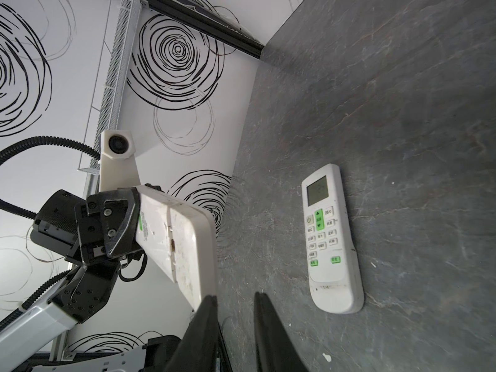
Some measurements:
What width must the gripper clear to close on the remote in centimetres?
Answer: around 5.3 centimeters
How far off is the remote from whoever took this picture in centimetres?
Answer: around 20.9 centimeters
